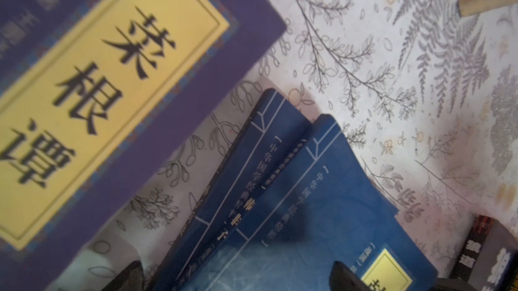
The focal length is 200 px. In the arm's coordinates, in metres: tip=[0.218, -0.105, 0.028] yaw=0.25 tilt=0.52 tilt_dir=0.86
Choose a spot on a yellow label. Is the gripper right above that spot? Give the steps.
Yellow label: at (36, 144)
Going straight down, the gripper lands at: (239, 269)
Error right in the image: about -0.066 m
Error up in the image: about 0.058 m
Image right, in the arm's axes = (cos(yaw), sin(yaw)) = (cos(0.25), sin(0.25)) = (0.969, 0.247)
Image up, in the arm's axes = (-sin(yaw), cos(yaw)) = (-0.247, 0.969)
Move = error right * image right + error up * image up = -0.066 * (0.969, 0.247) + 0.058 * (-0.247, 0.969) = (-0.078, 0.040) m
New position = tip + move = (0.218, -0.105) + (-0.078, 0.040) = (0.140, -0.065) m
Length of the move = sqrt((-0.078)^2 + 0.040^2) = 0.088 m
Lined up (within 0.02 m)? 0.088 >= 0.02, so no
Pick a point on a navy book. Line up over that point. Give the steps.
Navy book: at (275, 125)
Going straight down, the gripper lands at: (239, 269)
Error right in the image: about 0.022 m
Error up in the image: about 0.061 m
Image right, in the arm's axes = (cos(yaw), sin(yaw)) = (cos(0.25), sin(0.25)) = (0.969, 0.247)
Image up, in the arm's axes = (-sin(yaw), cos(yaw)) = (-0.247, 0.969)
Move = error right * image right + error up * image up = 0.022 * (0.969, 0.247) + 0.061 * (-0.247, 0.969) = (0.006, 0.065) m
New position = tip + move = (0.218, -0.105) + (0.006, 0.065) = (0.224, -0.040) m
Length of the move = sqrt(0.006^2 + 0.065^2) = 0.065 m
Lined up before moving (within 0.02 m)? 0.065 >= 0.02, so no
